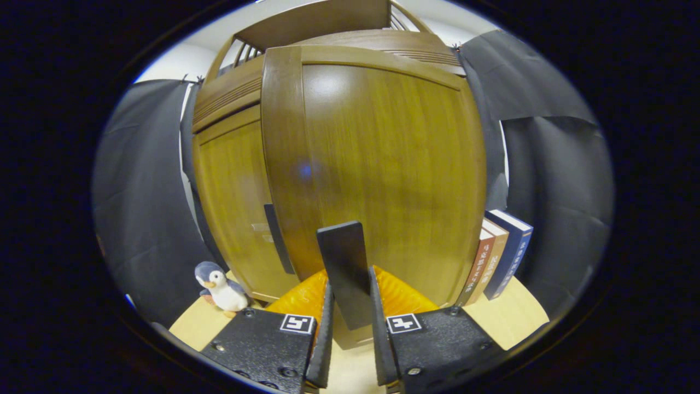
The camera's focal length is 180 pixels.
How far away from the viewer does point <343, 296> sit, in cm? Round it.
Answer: roughly 12 centimeters
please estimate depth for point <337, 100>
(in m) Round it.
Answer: roughly 0.13 meters
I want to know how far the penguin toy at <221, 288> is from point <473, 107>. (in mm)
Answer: roughly 739 millimeters
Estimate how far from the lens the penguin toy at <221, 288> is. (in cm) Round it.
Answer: roughly 35 centimeters
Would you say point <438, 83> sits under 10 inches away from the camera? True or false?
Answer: true
